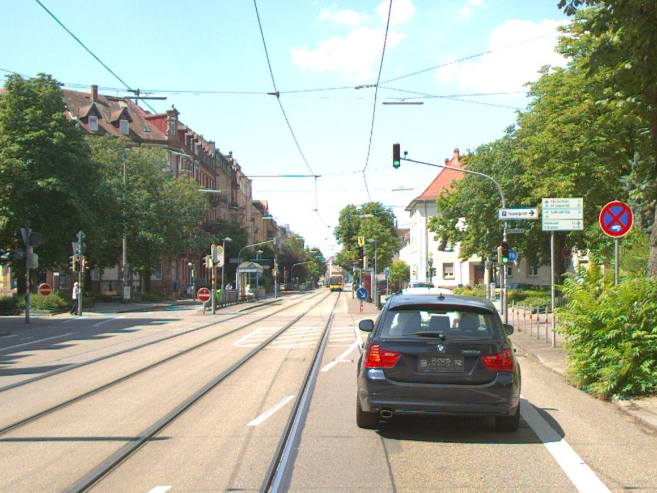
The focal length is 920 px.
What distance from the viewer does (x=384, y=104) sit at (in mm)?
37794

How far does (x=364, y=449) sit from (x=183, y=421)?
2.83 meters

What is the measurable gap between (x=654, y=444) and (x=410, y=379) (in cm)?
266

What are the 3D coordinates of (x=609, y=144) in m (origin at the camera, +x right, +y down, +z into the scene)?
(13.44, -4.67, 42.92)

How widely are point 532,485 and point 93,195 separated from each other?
188 ft

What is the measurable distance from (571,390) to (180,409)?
20.2ft

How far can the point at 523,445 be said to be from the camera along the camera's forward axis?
8.90m

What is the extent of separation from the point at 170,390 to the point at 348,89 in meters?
9.30

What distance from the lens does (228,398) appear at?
1243cm

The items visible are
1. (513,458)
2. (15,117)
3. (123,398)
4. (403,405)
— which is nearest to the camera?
(513,458)

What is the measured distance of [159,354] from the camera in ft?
68.0

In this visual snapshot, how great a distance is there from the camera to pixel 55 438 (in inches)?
377

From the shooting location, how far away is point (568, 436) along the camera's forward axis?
9498 millimetres

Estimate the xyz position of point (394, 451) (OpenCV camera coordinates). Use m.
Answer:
(0.61, 1.82, 8.44)

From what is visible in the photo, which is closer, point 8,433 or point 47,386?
point 8,433

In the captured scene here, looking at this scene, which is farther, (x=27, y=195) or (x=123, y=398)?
(x=27, y=195)

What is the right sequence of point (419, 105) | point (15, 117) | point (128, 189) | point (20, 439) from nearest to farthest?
1. point (20, 439)
2. point (419, 105)
3. point (15, 117)
4. point (128, 189)

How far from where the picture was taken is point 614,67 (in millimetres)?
16014

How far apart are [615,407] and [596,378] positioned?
6.16ft

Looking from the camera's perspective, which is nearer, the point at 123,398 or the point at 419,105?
the point at 123,398

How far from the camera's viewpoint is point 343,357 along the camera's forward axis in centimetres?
1969

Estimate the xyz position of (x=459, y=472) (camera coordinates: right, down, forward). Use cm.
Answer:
(111, 184, 768)

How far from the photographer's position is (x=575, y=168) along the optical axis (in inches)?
1573
